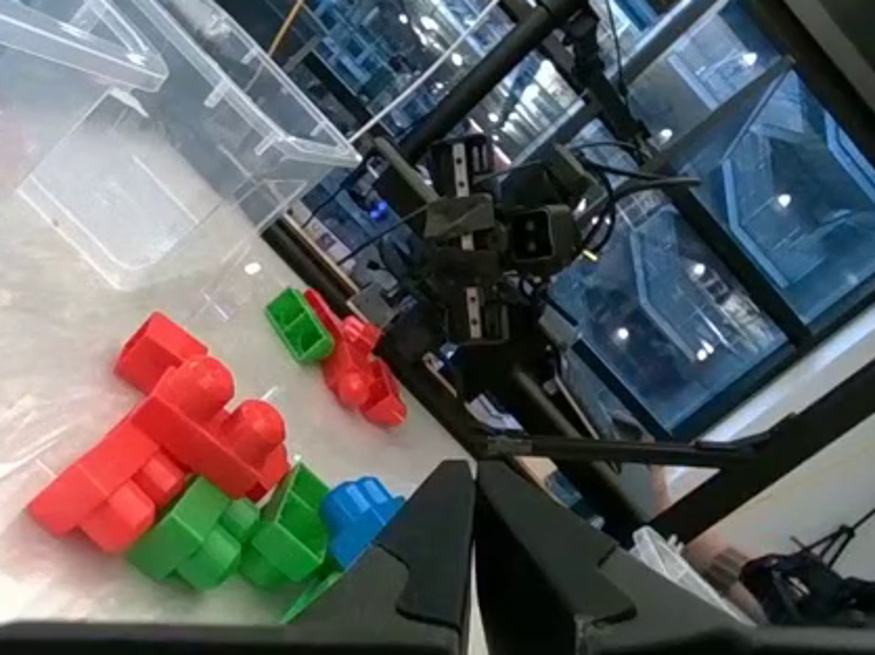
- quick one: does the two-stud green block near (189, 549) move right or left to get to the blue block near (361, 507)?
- right
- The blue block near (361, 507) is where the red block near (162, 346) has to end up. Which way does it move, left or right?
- right
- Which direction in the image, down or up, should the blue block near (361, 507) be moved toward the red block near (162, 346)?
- up
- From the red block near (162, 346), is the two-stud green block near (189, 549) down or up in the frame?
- down
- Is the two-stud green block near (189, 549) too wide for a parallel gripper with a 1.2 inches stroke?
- yes
